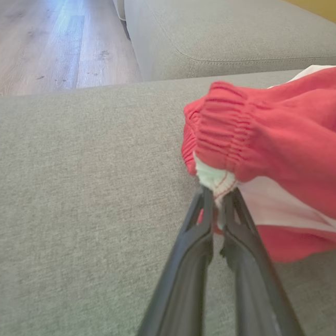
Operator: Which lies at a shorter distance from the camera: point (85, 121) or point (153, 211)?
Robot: Point (153, 211)
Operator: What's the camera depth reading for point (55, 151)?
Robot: 0.213 m
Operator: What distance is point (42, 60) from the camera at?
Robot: 1.344 m
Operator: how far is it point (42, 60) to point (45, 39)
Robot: 0.321 m
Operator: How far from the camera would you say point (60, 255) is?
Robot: 0.145 m
